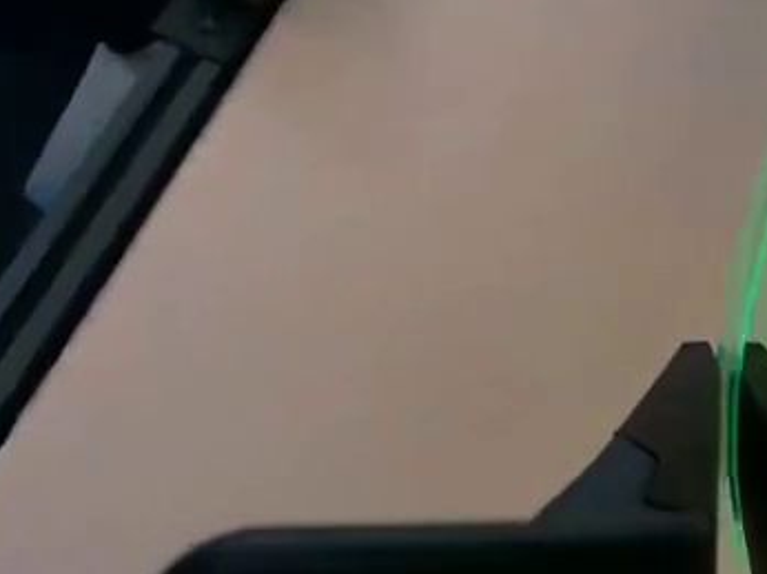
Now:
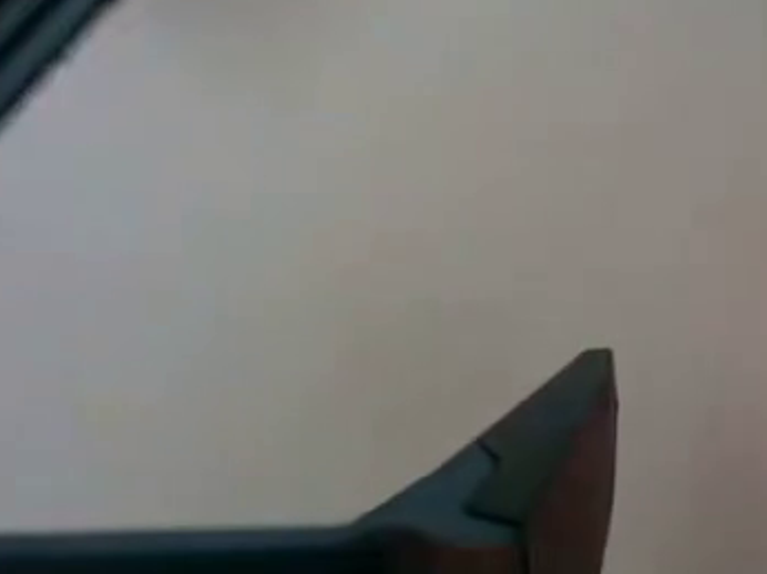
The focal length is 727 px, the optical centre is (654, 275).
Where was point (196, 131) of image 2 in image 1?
[321, 204]
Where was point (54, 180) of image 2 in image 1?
[214, 241]
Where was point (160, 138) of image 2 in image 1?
[293, 209]
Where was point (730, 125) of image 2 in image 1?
[713, 216]
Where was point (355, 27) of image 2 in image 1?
[436, 120]
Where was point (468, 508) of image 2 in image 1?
on the gripper
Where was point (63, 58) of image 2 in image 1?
[199, 134]
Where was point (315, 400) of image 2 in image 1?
[440, 412]
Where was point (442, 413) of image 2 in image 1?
[527, 421]
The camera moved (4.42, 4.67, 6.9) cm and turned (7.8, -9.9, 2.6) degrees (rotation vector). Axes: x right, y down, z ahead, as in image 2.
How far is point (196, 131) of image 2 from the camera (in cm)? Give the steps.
In image 1: (321, 204)
Lens distortion: small
Without the rotation = (321, 204) rotated by (-7.8, 9.9, -2.6) degrees = (463, 316)
Shift in x = 463 - 196 = 267 px
Pixels from centre = 463 - 654 = -191 px
Depth = (focal length * move right - pixels from centre * move ahead) / shift = (727 * 4.42 - (-191) * 6.9) / 267 = (3213.34 - (-1317.9)) / 267 = 4531.24 / 267 = 17.0 cm
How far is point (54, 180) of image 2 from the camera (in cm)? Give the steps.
In image 1: (214, 241)
Lens distortion: too large to triangulate
Depth by eye: about 16.2 cm
